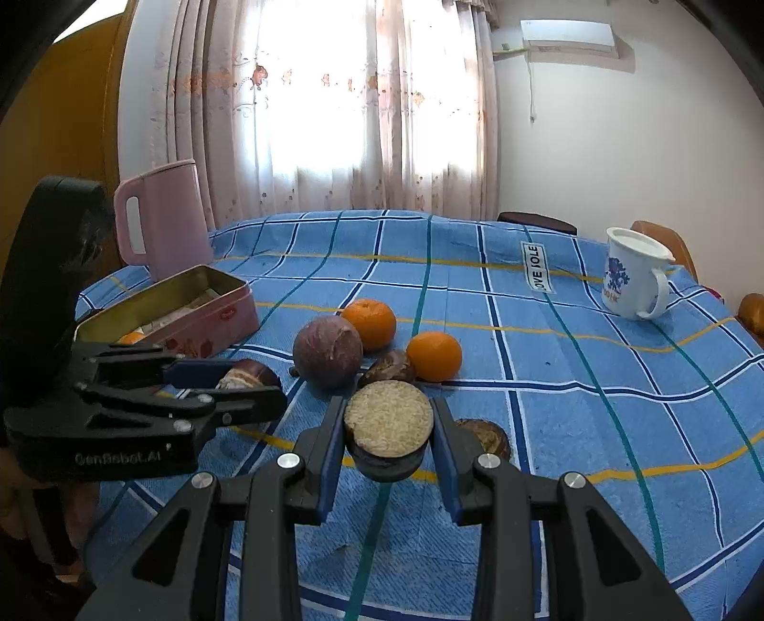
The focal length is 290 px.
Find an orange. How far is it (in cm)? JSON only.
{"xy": [372, 317], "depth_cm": 22.6}
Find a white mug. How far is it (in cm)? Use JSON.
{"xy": [635, 283], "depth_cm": 25.0}
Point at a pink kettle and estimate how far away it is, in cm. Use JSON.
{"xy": [168, 223], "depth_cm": 38.8}
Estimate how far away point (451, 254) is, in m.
0.399
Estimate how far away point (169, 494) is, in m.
0.114
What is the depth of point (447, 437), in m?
0.090
